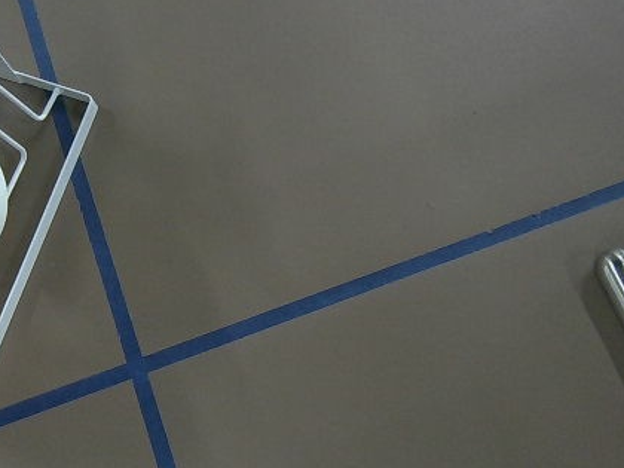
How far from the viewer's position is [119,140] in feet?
1.465

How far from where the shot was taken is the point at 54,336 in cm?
41.7

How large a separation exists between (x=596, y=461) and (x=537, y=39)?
27.2cm

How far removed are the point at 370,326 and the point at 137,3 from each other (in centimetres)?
27.0

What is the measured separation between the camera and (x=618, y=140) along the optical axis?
1.508 feet

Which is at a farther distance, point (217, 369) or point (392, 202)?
point (392, 202)

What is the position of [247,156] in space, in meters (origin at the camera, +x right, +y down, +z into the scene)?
(-0.042, -0.050, 0.448)

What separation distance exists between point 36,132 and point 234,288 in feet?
0.547

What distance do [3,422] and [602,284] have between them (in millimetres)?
371

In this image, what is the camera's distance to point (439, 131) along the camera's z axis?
0.457 m

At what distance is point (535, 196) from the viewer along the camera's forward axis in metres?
0.449

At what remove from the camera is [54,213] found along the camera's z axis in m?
0.433

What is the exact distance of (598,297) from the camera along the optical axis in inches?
17.16

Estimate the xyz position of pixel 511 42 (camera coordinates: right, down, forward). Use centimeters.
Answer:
(13.6, -13.1, 47.3)

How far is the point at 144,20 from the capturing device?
46.6cm

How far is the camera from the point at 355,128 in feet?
1.492

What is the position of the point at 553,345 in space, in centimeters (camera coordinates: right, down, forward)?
(14.6, 6.7, 42.8)

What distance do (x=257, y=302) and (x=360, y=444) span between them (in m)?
0.103

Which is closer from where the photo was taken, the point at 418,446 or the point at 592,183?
the point at 418,446

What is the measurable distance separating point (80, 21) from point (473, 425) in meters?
0.365
